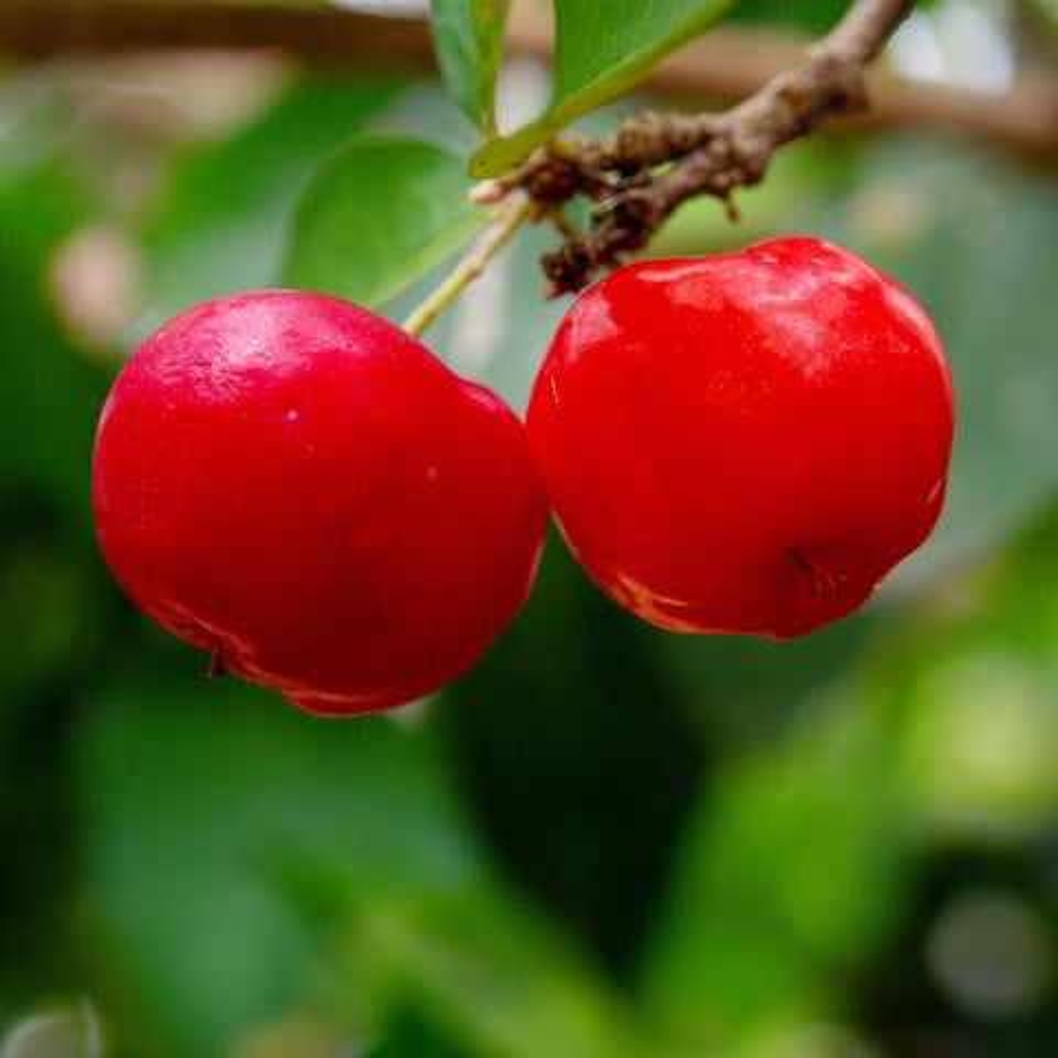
From the viewpoint of this photo, the red acerola cherry located at (314, 499) is 0.10 m away.
The estimated depth of pixel (261, 461) from the camera is 0.10 m.
Along the camera's viewing axis, the pair of red cherries located at (450, 490) is 0.10 m out.
The green stem located at (470, 265) has a depth from the camera of 0.11 m.
Judging by eye, pixel (541, 422) is 0.10 m from the camera.
